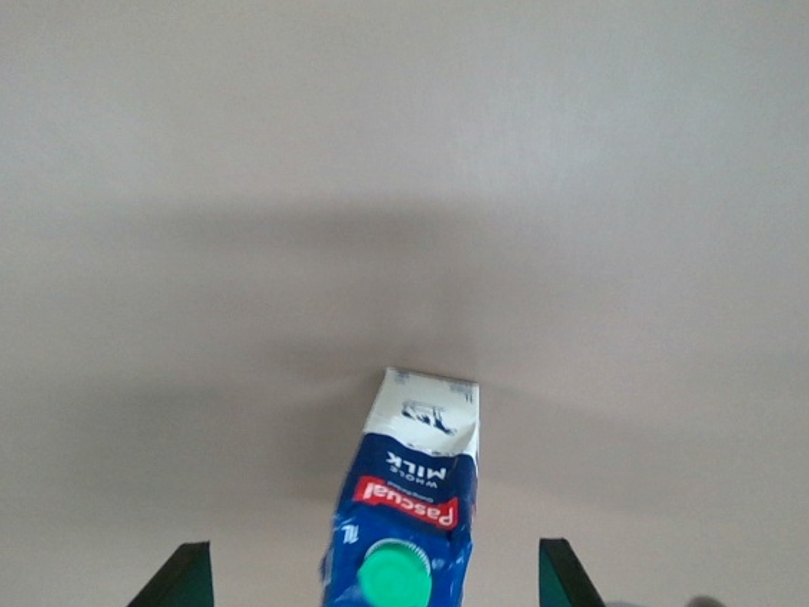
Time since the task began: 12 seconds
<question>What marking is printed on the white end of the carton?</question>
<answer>It has a small dark blue drawing printed on it.</answer>
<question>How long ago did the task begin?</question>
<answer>12 seconds ago</answer>
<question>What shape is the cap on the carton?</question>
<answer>The cap is round.</answer>
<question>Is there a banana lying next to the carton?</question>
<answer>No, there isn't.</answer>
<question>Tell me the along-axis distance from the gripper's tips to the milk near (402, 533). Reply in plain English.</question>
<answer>The gripper's remaining advance to be level with the milk near (402, 533) is 10.5 centimetres.</answer>
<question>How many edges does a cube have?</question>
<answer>A cube has twelve edges.</answer>
